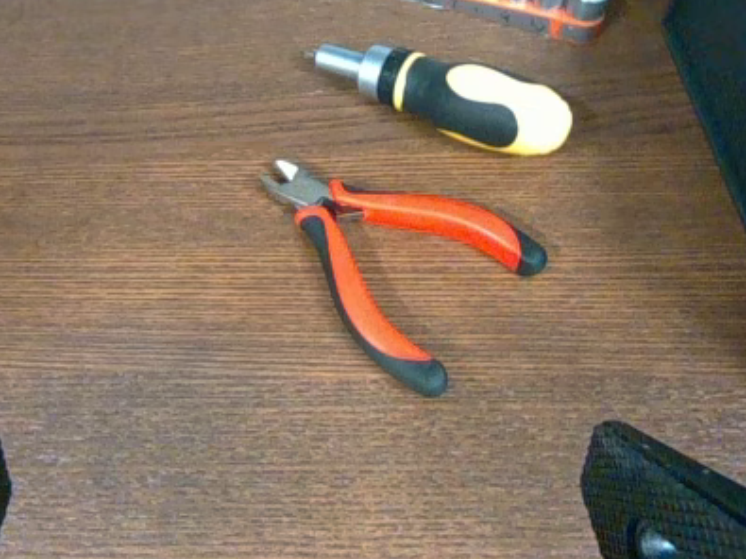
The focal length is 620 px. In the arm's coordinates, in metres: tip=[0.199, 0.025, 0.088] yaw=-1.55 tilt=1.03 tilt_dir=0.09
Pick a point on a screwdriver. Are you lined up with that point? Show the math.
Screwdriver: at (493, 110)
Going straight down, the gripper lands at: (336, 541)
Gap right in the picture ≈ 0.064 m
Gap up in the picture ≈ 0.141 m
Picture right, in the arm's axes = (cos(yaw), sin(yaw)) = (cos(-1.55), sin(-1.55)) = (0.021, -1.000)
Picture up, in the arm's axes = (-sin(yaw), cos(yaw)) = (1.000, 0.021)
Move = gap right × picture right + gap up × picture up = 0.064 × (0.021, -1.000) + 0.141 × (1.000, 0.021) = (0.142, -0.061) m
Goal = tip + move = (0.199, 0.025) + (0.142, -0.061) = (0.341, -0.036) m
Distance to move = √(0.142² + (-0.061)²) = 0.155 m
Lined up (within 0.02 m)? 0.155 ≥ 0.02, so no
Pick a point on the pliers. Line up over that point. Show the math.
Pliers: at (435, 214)
Going straight down, the gripper lands at: (336, 541)
Gap right in the picture ≈ 0.039 m
Gap up in the picture ≈ 0.106 m
Picture right, in the arm's axes = (cos(yaw), sin(yaw)) = (cos(-1.55), sin(-1.55)) = (0.021, -1.000)
Picture up, in the arm's axes = (-sin(yaw), cos(yaw)) = (1.000, 0.021)
Move = gap right × picture right + gap up × picture up = 0.039 × (0.021, -1.000) + 0.106 × (1.000, 0.021) = (0.107, -0.037) m
Goal = tip + move = (0.199, 0.025) + (0.107, -0.037) = (0.306, -0.012) m
Distance to move = √(0.107² + (-0.037)²) = 0.113 m
Lined up to begin with (within 0.02 m)? 0.113 ≥ 0.02, so no
